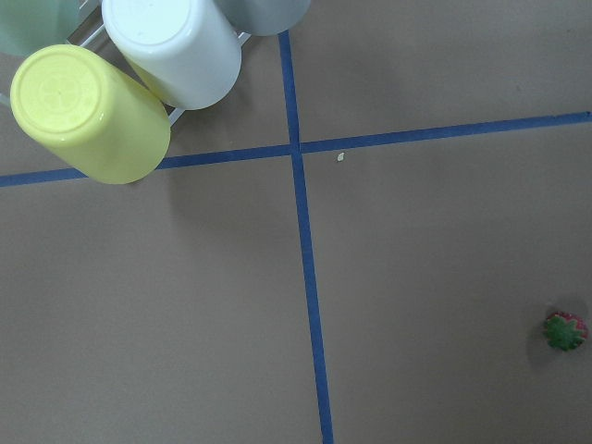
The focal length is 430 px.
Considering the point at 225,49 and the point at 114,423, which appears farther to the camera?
the point at 114,423

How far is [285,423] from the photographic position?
1.228ft

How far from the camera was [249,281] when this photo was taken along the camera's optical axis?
38.1 centimetres

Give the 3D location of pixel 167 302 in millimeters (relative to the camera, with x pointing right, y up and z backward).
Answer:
(-114, -69, -380)

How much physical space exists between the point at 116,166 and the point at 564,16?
0.41 metres

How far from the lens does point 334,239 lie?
382mm

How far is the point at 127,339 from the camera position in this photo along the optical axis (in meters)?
0.38

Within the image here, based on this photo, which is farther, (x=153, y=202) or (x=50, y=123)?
(x=153, y=202)

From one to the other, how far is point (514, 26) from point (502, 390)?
1.069ft

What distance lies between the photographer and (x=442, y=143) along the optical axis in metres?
0.39

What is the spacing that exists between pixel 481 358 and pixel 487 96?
0.763 ft

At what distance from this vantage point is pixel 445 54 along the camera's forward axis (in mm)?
389

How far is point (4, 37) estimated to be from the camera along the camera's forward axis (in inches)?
11.54

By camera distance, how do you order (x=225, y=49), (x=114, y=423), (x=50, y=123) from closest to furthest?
(x=50, y=123) < (x=225, y=49) < (x=114, y=423)

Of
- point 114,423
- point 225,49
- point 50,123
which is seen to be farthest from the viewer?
point 114,423

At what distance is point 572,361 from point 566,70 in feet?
0.85

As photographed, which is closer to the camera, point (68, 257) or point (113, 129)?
point (113, 129)

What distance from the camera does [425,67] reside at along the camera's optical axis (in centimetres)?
38.9

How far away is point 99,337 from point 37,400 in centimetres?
7.8

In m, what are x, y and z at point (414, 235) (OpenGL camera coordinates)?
(0.105, -0.010, -0.381)

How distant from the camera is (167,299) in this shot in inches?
14.98

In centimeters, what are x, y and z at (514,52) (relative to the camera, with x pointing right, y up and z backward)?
(19.8, 15.6, -38.8)

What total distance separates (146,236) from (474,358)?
0.31m
